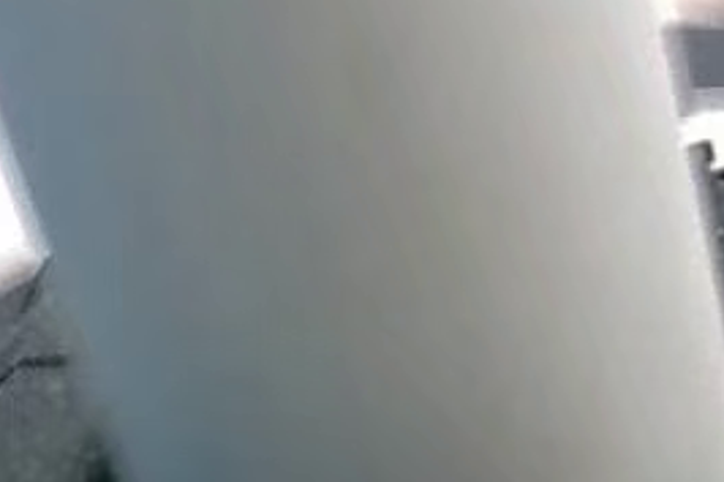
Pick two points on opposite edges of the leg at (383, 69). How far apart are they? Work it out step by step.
Physical size ≈ 3.5 cm
Edges: (14, 149), (650, 13)
Apparent size = sqrt((650 - 14)^2 + (149 - 13)^2) = 650 px
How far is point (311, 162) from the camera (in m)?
0.053
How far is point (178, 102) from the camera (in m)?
0.053
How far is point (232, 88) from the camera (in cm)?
5.2
